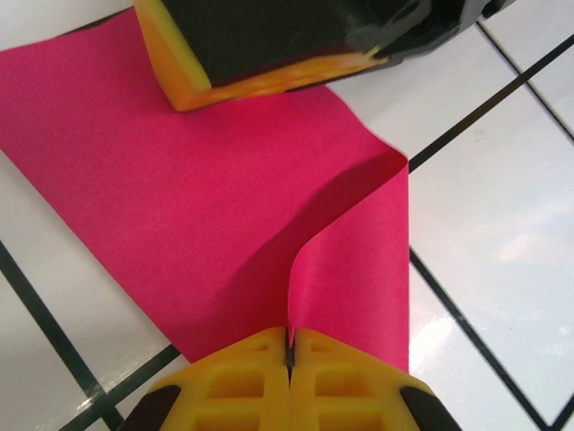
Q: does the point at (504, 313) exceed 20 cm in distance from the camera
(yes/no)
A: No
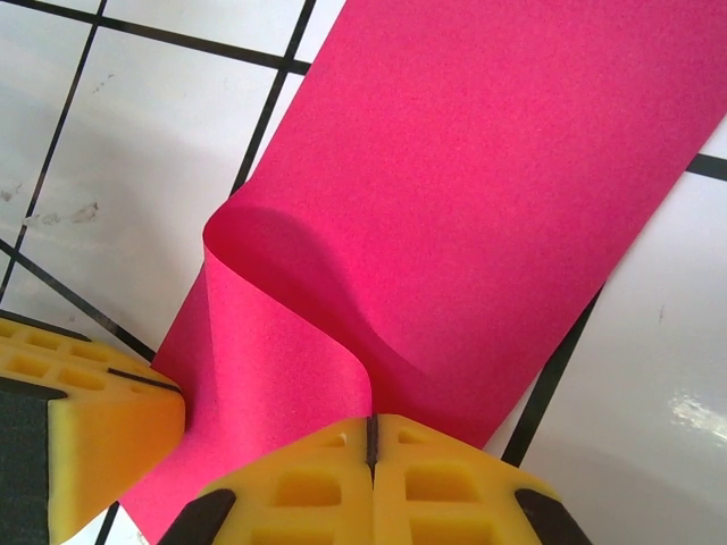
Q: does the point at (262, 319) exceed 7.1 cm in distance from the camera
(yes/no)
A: Yes
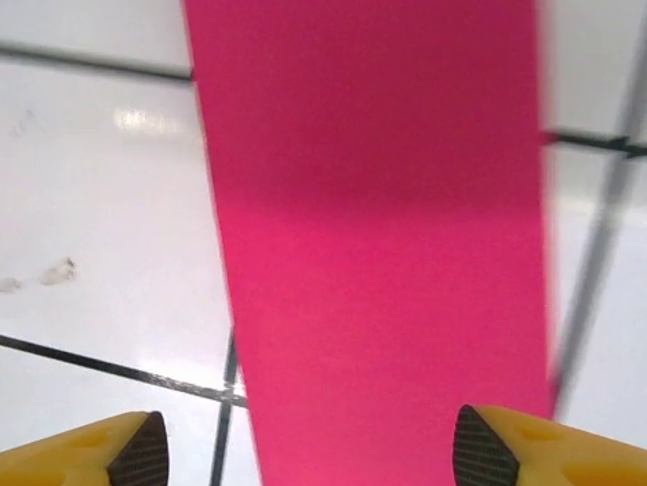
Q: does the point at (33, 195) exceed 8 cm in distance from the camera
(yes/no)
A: Yes
